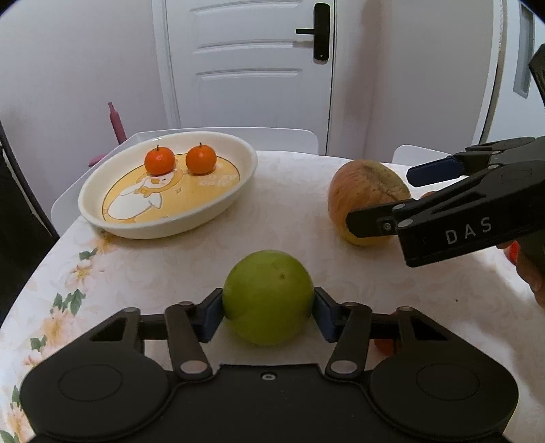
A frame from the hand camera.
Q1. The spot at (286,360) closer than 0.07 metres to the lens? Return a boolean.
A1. false

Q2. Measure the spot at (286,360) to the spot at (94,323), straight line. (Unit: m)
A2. 0.144 metres

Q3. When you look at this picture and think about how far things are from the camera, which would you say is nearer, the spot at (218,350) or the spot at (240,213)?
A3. the spot at (218,350)

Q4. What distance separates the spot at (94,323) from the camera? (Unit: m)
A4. 0.152 metres

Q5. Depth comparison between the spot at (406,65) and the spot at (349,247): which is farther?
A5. the spot at (406,65)

